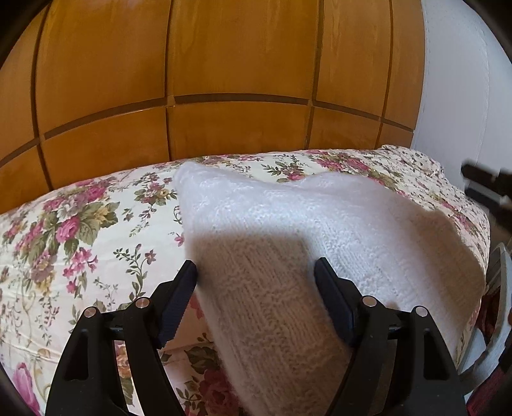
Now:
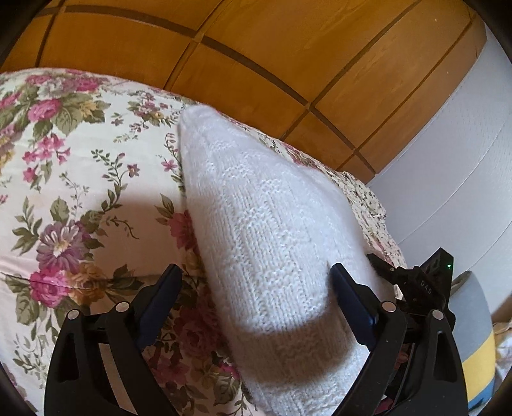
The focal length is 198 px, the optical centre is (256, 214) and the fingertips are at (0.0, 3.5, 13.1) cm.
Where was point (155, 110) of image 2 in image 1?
[159, 190]
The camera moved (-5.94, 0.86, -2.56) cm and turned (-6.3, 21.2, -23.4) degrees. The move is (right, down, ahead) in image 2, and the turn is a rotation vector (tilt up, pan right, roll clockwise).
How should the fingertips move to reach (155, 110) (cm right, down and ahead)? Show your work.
In image 1: (159, 190)
Lens distortion: too large to triangulate
Depth ≈ 22.9 cm
Right of the camera ≈ -14.6 cm
Down from the camera ≈ -14.9 cm
From the fingertips = (right, down, depth) − fingertips = (-14.6, -14.9, 22.9) − (0.0, 3.5, 13.1) = (-14.6, -18.4, 9.8) cm
Between the fingers? no
